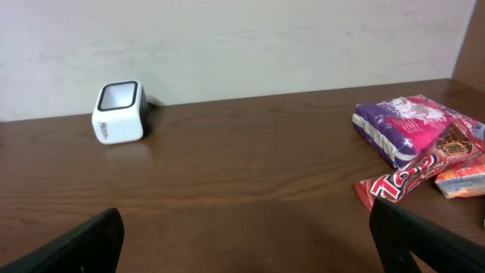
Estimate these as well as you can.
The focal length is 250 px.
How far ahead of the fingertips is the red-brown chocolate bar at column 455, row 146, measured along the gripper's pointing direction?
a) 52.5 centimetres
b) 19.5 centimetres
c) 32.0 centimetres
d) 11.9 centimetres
b) 19.5 centimetres
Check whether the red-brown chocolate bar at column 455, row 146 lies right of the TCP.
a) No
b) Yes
b) Yes
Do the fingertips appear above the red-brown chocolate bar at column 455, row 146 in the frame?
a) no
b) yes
a) no
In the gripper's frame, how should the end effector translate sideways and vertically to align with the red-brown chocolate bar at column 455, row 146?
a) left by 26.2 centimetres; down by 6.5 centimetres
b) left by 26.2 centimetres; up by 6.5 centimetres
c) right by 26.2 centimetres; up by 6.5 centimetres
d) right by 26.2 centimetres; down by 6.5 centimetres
d) right by 26.2 centimetres; down by 6.5 centimetres
